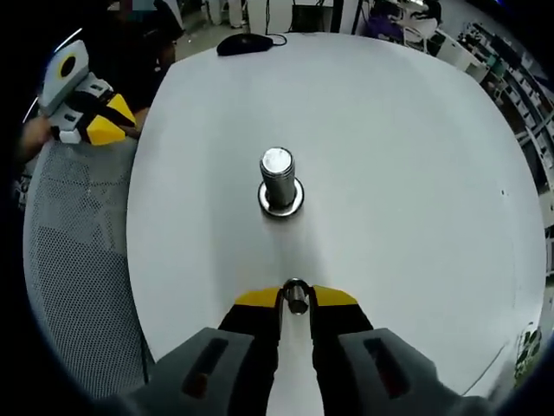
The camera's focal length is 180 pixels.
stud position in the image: (279,178)
